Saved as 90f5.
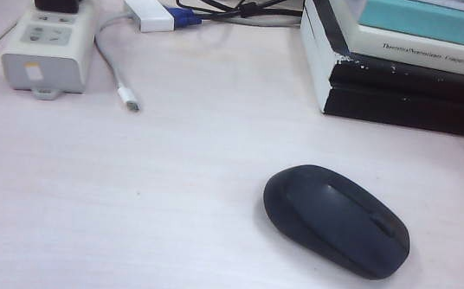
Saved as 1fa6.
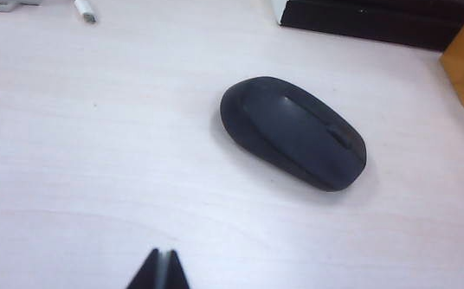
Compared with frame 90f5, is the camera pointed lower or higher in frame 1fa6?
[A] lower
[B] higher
A
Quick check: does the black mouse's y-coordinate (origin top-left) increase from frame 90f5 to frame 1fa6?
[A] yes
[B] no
B
